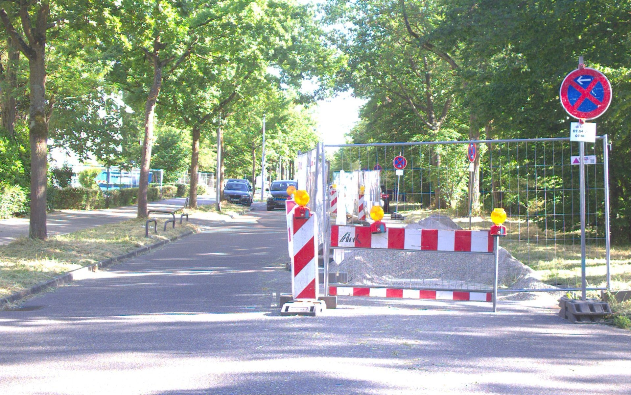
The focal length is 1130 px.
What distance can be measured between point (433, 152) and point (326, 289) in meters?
42.2

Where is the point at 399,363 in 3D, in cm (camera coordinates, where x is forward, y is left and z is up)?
(957, -73, -143)

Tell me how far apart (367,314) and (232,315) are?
5.21 ft

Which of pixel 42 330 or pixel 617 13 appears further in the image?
pixel 617 13

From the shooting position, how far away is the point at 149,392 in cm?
834

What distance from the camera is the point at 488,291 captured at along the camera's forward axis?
1645cm

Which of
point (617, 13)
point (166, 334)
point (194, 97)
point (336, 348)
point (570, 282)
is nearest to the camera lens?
point (336, 348)

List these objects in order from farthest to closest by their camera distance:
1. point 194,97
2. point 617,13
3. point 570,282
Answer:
point 194,97 > point 617,13 > point 570,282

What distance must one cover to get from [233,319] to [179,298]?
8.80ft

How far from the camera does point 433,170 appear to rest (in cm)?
6075

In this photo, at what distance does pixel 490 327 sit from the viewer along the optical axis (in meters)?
12.3

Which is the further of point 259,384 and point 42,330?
point 42,330

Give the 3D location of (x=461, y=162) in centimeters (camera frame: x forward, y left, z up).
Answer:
(5216, -687, 144)

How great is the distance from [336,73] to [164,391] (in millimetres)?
40178

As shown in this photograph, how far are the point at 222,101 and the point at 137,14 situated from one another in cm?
2354

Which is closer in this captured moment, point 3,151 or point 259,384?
point 259,384

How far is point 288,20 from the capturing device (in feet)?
124

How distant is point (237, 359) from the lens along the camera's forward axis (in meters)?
9.81

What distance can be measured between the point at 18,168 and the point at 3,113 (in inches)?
252

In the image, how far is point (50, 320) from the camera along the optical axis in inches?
520

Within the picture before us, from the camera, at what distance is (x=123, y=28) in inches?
968

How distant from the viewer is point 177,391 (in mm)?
8339

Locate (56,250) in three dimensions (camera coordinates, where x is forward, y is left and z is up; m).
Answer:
(21.87, 4.98, -1.09)
